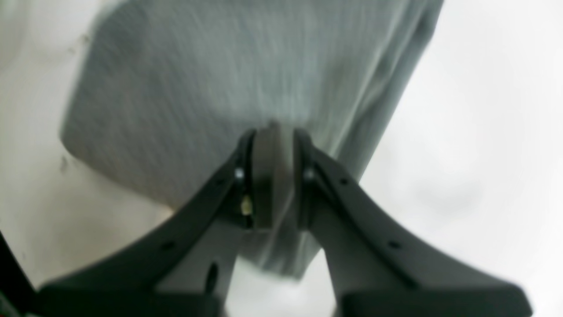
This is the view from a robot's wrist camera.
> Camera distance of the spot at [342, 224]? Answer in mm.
69
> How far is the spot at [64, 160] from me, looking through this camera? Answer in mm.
222
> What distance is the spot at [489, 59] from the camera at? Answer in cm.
18.6
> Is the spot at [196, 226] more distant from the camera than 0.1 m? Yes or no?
No
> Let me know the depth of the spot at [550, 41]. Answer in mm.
181
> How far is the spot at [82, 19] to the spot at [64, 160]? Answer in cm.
14.8
